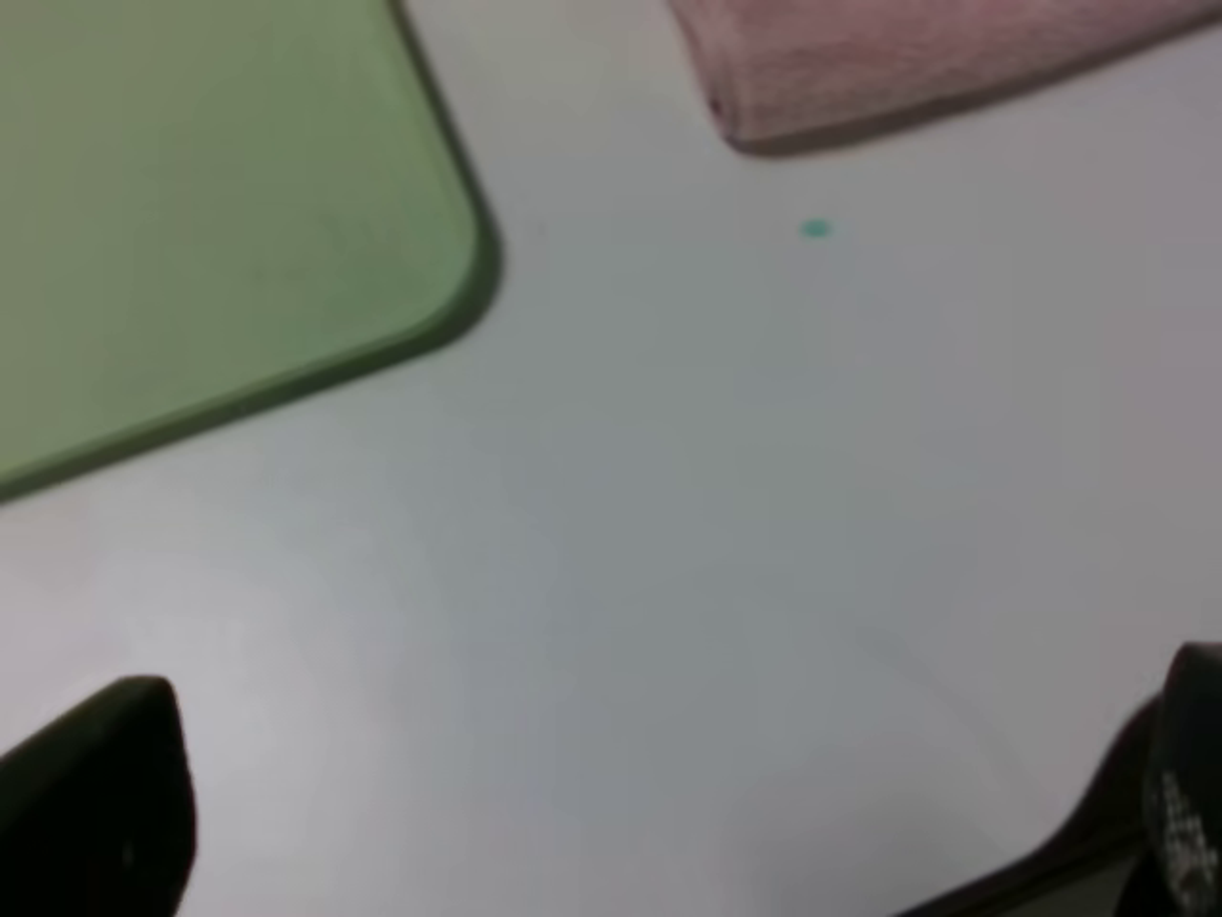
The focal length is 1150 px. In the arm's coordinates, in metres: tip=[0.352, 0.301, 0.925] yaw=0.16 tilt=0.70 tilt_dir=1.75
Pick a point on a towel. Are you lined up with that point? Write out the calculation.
Towel: pixel (787, 67)
Going straight down, the gripper lands at: (645, 790)
Error right in the picture: about 0.044 m
Error up in the picture: about 0.207 m
Picture right, in the arm's axes = (cos(yaw), sin(yaw)) = (cos(0.16), sin(0.16)) = (0.987, 0.159)
Picture up, in the arm's axes = (-sin(yaw), cos(yaw)) = (-0.159, 0.987)
Move = error right * picture right + error up * picture up = 0.044 * (0.987, 0.159) + 0.207 * (-0.159, 0.987) = (0.011, 0.211) m
New position = tip + move = (0.352, 0.301) + (0.011, 0.211) = (0.363, 0.512) m
Distance to move = sqrt(0.011^2 + 0.211^2) = 0.211 m
Lined up (within 0.02 m)? 0.211 >= 0.02, so no
